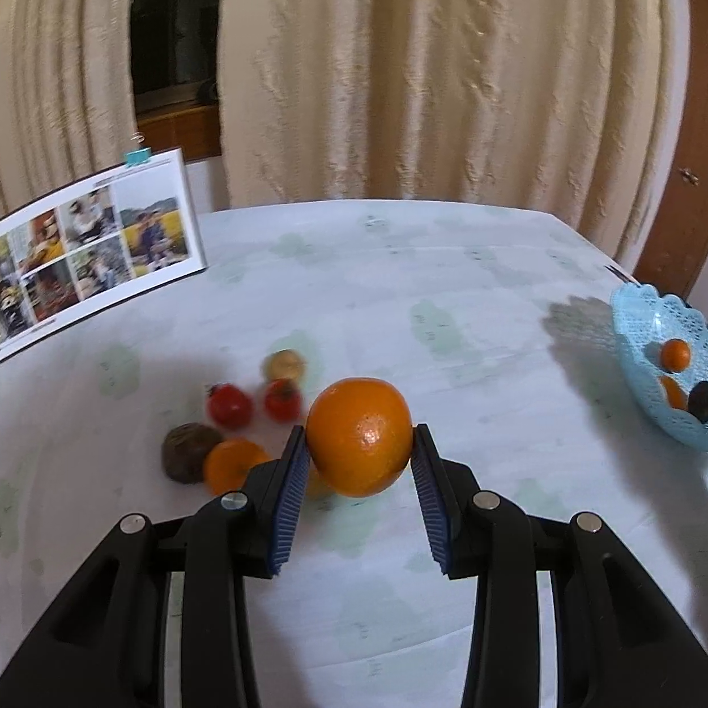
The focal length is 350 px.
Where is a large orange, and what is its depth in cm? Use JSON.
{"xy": [358, 422], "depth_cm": 10.3}
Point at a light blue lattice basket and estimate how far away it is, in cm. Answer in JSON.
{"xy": [645, 320], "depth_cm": 28.7}
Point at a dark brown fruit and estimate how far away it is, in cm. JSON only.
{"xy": [188, 443], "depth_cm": 17.8}
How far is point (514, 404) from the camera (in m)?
0.24
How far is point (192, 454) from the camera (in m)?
0.17
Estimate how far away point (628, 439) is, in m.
0.21
